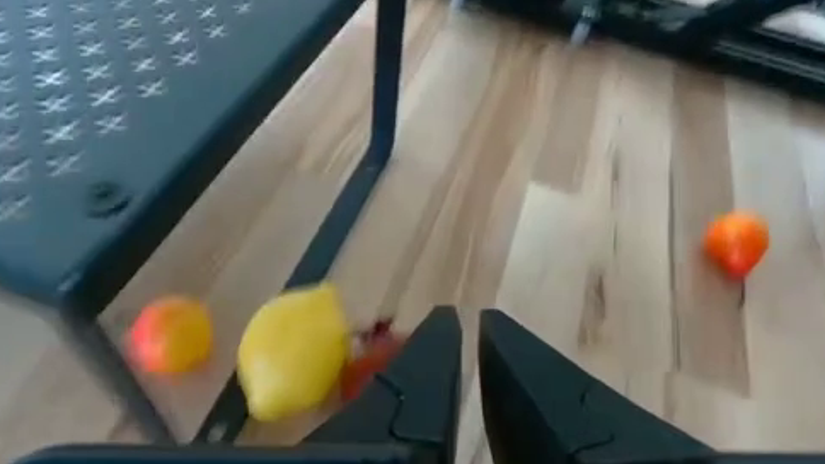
estimated width of the small orange fruit located at (x=738, y=234) (cm): 3.1
